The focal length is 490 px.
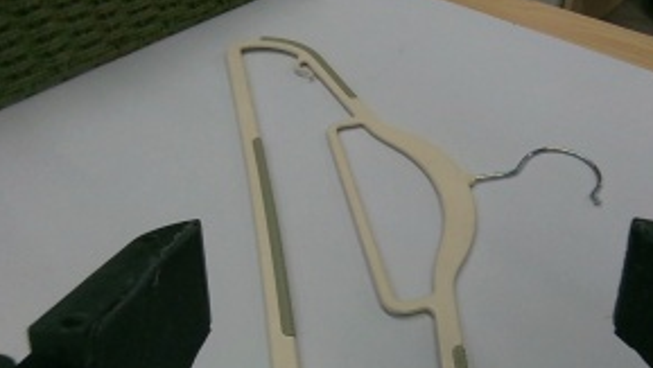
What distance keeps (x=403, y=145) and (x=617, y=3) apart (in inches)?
69.64

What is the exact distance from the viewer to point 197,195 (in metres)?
0.302

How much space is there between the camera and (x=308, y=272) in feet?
0.825

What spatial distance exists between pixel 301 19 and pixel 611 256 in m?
0.334

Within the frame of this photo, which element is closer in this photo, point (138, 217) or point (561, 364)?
point (561, 364)

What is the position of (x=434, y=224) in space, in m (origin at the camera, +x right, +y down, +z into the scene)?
(0.060, 0.022, 0.266)

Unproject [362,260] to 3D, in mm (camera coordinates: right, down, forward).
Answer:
(19, 40, 254)

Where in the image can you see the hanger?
(421,235)

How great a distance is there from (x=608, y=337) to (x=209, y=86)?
0.316 m

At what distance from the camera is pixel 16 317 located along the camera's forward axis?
0.251 metres

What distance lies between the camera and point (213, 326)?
0.772 feet

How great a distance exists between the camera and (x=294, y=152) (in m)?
0.322

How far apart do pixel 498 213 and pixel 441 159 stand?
53 millimetres

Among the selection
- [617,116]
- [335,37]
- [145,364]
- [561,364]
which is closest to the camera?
[145,364]

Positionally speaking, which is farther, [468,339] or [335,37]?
[335,37]

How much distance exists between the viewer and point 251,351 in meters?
0.223

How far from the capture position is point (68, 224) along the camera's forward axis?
295 millimetres

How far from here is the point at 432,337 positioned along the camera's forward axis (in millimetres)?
217
